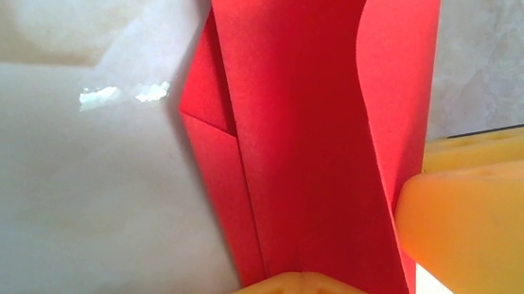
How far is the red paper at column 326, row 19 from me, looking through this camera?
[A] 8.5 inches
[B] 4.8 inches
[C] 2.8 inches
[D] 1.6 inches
[C]
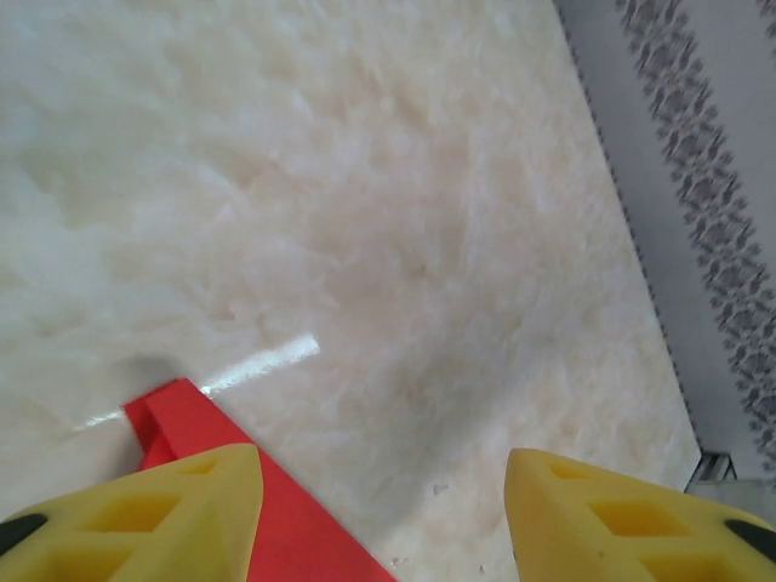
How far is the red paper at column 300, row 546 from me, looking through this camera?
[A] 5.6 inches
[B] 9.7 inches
[B]
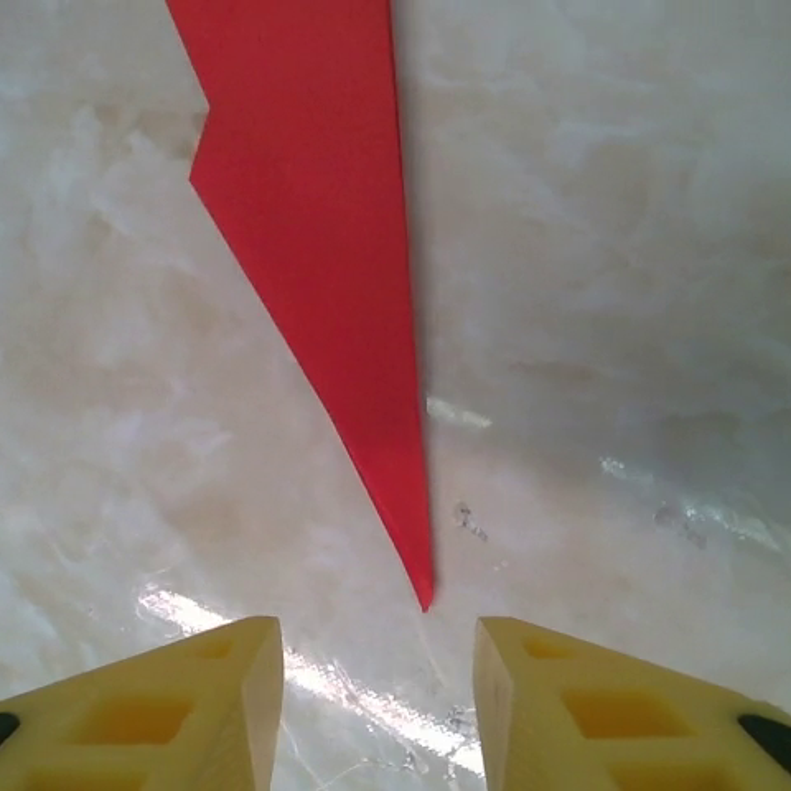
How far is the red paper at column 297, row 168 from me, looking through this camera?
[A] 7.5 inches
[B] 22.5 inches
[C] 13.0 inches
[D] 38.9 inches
[A]
